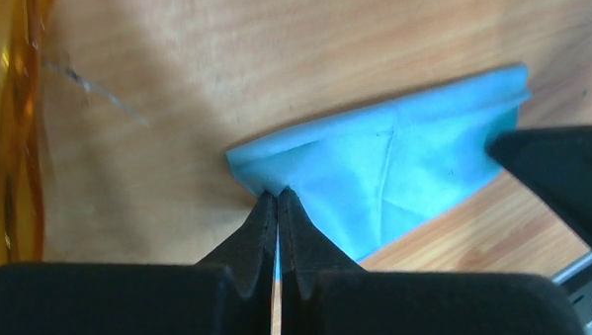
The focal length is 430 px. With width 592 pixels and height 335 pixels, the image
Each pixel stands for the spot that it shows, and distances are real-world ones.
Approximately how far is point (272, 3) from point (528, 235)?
224mm

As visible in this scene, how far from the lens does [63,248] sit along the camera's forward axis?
0.409 ft

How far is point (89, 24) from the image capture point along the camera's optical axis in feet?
0.327

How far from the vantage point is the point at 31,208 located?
10.9 centimetres

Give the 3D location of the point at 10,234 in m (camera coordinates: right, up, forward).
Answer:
(-0.074, -0.017, 0.108)

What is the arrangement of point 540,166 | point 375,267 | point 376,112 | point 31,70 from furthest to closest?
point 375,267
point 540,166
point 376,112
point 31,70

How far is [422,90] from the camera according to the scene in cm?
16.4

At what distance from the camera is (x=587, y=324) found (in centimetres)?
38.0

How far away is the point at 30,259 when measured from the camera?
0.375ft

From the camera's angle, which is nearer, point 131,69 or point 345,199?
point 131,69

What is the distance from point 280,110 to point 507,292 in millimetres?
110

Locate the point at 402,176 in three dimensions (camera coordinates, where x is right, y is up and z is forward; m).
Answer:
(0.044, -0.003, 0.178)

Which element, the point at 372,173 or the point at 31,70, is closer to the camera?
the point at 31,70

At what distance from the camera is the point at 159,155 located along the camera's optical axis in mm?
125

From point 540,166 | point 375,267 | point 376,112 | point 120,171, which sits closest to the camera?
point 120,171

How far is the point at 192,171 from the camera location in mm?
133

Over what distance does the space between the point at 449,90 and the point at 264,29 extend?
3.31 inches

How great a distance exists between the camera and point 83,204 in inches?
4.75

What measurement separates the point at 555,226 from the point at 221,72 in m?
0.252

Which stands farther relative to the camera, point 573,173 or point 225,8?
point 573,173

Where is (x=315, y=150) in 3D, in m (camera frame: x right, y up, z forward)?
(0.007, 0.006, 0.151)

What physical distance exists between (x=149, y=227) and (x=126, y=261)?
0.54 inches
